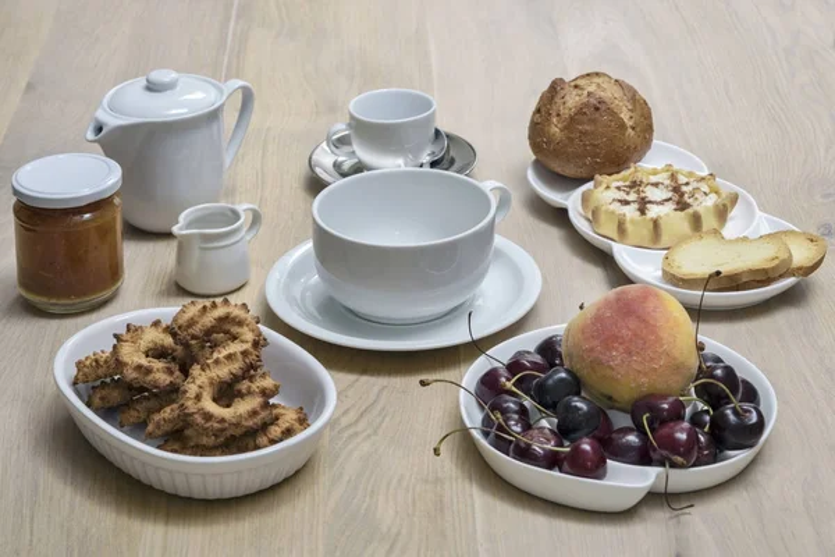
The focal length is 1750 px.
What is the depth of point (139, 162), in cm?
120.5
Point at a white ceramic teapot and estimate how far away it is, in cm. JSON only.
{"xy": [169, 142], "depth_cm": 120.3}
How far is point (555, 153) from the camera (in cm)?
130.1
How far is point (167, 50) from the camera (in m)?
1.593
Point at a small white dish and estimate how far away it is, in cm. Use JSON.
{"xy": [618, 475], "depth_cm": 95.6}
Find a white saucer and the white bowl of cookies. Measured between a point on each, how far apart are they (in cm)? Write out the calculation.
White saucer: pixel (439, 333), depth ~ 110.3 cm
White bowl of cookies: pixel (196, 397), depth ~ 95.2 cm
Gap in the image plane ~ 13.7 cm
Depth gap = 110.3 - 95.2 = 15.1 cm
Total distance = sqrt(gap in the image plane**2 + depth gap**2) = sqrt(13.7**2 + 15.1**2) = 20.4 cm
